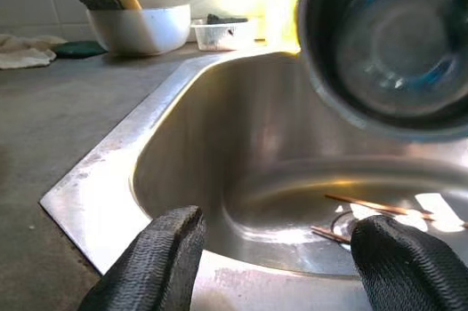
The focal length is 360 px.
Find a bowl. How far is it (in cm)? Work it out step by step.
Location: (150, 31)
Edges: (95, 34), (189, 28)
Size in the image = sqrt((189 - 95)^2 + (34 - 28)^2) = 94 px
True size ≈ 11.5 cm
Distance = focal length * true size / size in the image = 360 * 11.5 / 94 = 44.0 cm
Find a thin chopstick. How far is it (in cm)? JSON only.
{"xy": [396, 210], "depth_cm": 49.2}
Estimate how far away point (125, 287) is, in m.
0.067
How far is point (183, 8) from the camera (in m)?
0.454
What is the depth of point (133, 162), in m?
0.183
